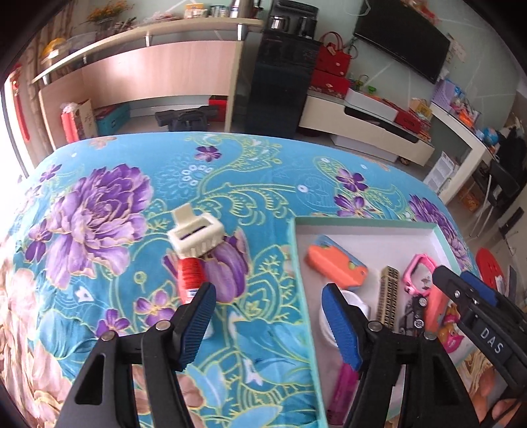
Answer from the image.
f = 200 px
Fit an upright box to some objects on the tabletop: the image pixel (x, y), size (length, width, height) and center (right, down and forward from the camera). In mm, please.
1. white plastic holder: [193, 235], [53, 52, 27], [-73, 18, 200] mm

